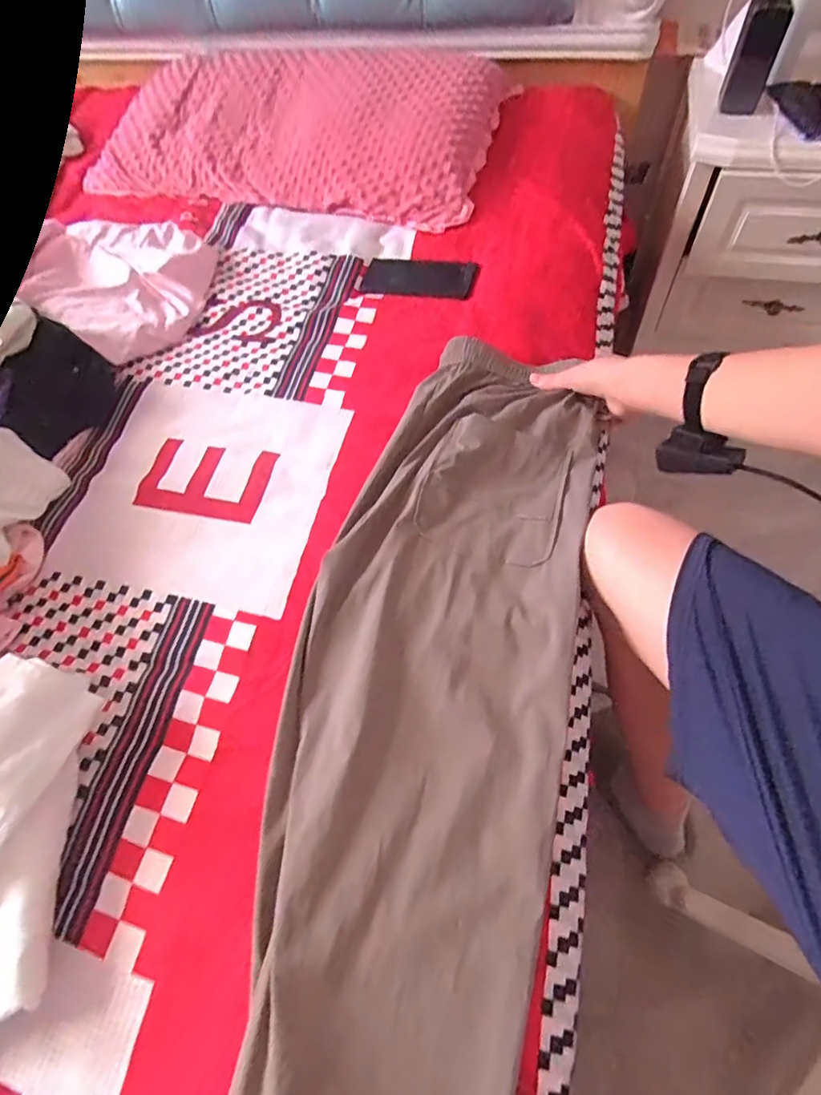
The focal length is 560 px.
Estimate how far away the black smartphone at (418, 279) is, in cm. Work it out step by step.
Opposite edges: (361, 276), (476, 282)
Physical size across the line of sight: about 17.1 cm
Size in pixels = sqrt((476 - 361)^2 + (282 - 276)^2) = 115 px
Distance = focal length * physical size / size in pixels = 560 * 17.1 / 115 = 83.3 cm
